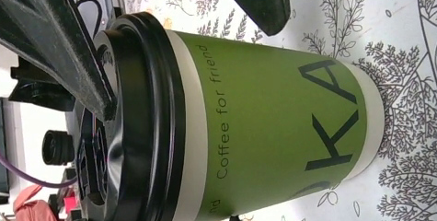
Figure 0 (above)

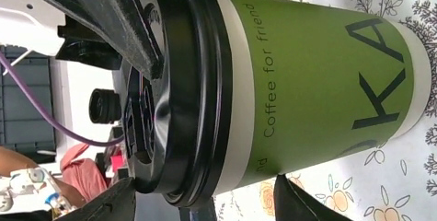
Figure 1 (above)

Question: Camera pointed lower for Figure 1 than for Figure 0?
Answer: yes

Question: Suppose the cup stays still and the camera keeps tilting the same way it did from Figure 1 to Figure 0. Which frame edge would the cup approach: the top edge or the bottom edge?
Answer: the bottom edge

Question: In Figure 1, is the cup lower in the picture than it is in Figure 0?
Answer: no

